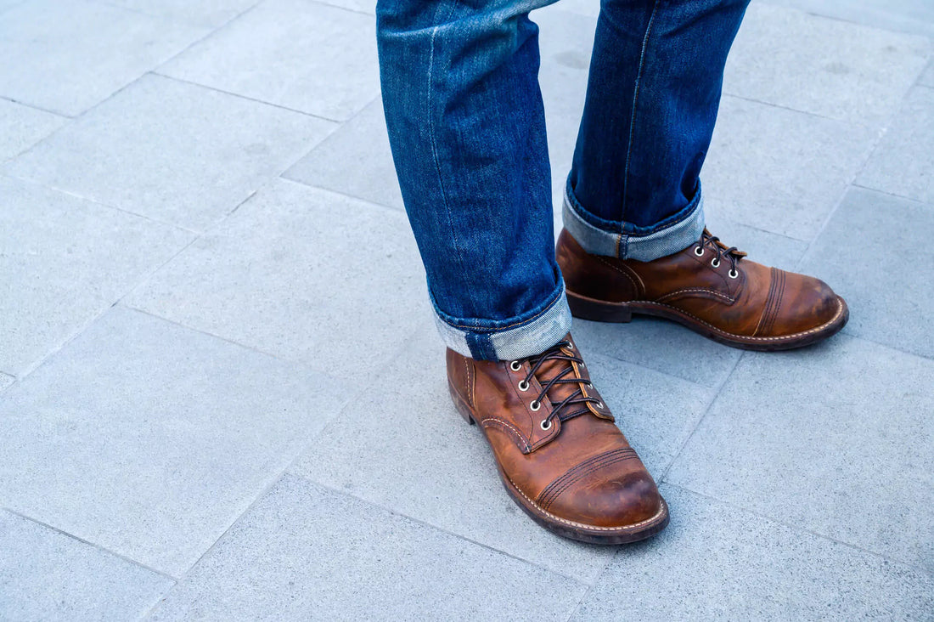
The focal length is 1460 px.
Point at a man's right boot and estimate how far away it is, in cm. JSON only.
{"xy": [558, 445], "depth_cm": 130.6}
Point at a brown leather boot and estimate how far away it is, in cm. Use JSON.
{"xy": [704, 294], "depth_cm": 146.1}
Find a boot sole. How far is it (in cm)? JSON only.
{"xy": [701, 326], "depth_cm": 148.2}
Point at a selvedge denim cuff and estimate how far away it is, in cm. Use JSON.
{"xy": [635, 242], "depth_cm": 143.9}
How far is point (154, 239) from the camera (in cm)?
165.2
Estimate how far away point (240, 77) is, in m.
1.978
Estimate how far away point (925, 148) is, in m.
1.784
